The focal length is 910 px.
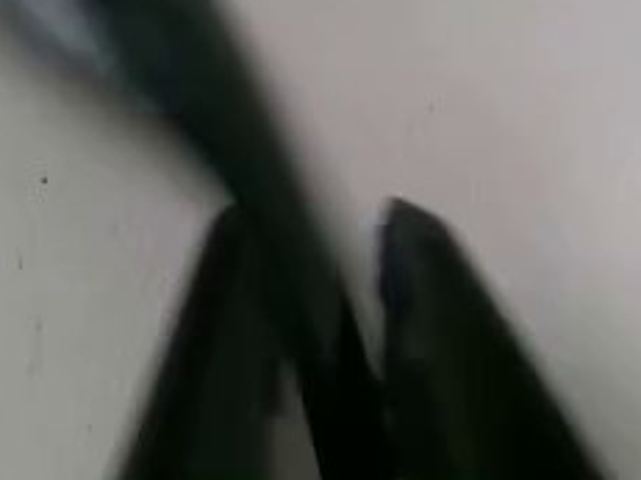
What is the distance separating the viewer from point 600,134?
0.396ft

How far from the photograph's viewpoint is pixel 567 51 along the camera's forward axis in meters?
0.122

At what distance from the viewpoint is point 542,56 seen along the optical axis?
122 millimetres

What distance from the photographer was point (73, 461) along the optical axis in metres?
0.108

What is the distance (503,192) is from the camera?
11.8 centimetres

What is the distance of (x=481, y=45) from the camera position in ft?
0.397

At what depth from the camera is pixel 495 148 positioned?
11.9cm

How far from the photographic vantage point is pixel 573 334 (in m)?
0.116

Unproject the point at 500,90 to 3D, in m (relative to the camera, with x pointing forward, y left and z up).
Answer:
(0.120, -0.023, 0.019)

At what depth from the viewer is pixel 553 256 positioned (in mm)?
117
